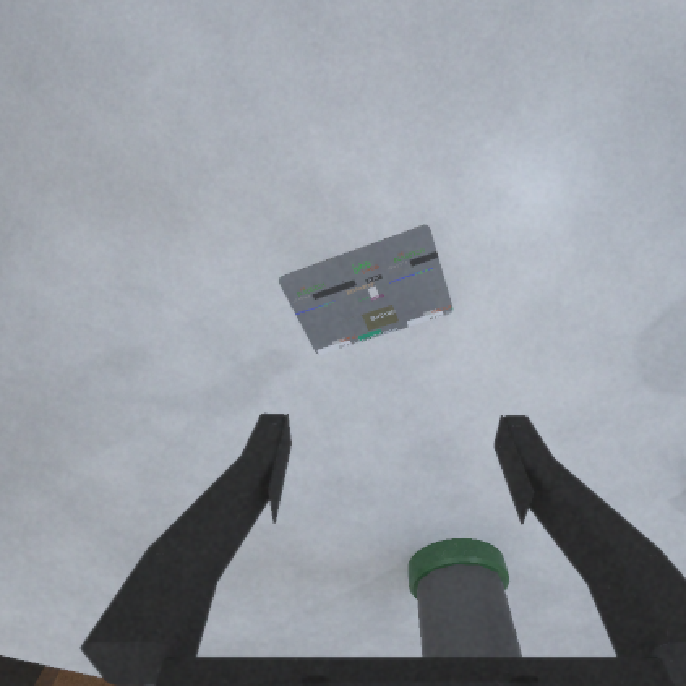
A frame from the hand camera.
Depth estimate for the card @ (368, 291), please.
a: 469 mm b: 59 mm c: 234 mm d: 117 mm
c: 234 mm

depth of the spot at pixel (169, 33)
a: 92 mm b: 356 mm c: 181 mm d: 703 mm
c: 181 mm

Say the depth of the spot at pixel (529, 523).
a: 339 mm b: 674 mm
a: 339 mm

The spot at pixel (678, 200) closer than 100 mm to the lens?
a: No b: Yes
a: No

distance from camera to the spot at pixel (403, 608)?
a: 226 mm b: 424 mm
b: 424 mm

What's the distance from my viewpoint to the spot at pixel (206, 252)?
a: 118 mm b: 31 mm c: 61 mm d: 229 mm
d: 229 mm

